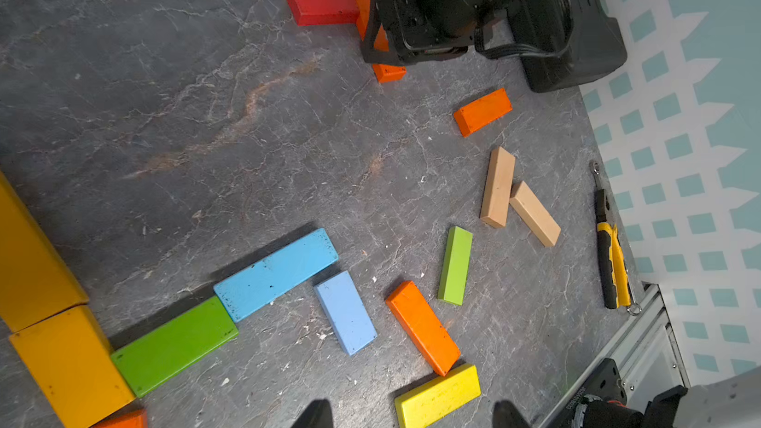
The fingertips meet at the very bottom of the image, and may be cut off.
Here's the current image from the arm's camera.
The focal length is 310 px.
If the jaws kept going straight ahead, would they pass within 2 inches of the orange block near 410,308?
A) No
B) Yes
A) No
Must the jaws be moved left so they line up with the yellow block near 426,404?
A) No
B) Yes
A) No
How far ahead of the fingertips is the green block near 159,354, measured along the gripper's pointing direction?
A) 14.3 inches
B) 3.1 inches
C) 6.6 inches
B) 3.1 inches
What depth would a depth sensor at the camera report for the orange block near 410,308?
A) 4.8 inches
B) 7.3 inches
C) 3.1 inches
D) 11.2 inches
D) 11.2 inches
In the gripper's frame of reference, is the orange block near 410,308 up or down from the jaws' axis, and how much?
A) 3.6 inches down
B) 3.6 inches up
A) 3.6 inches down
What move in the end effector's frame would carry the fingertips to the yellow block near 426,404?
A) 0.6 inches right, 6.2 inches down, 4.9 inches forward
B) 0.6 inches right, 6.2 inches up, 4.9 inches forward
A) 0.6 inches right, 6.2 inches down, 4.9 inches forward
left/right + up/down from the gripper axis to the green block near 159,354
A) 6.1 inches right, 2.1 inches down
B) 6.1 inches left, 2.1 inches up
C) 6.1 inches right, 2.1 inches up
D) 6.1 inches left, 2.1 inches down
D) 6.1 inches left, 2.1 inches down
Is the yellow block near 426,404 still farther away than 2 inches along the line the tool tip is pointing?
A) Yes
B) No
A) Yes
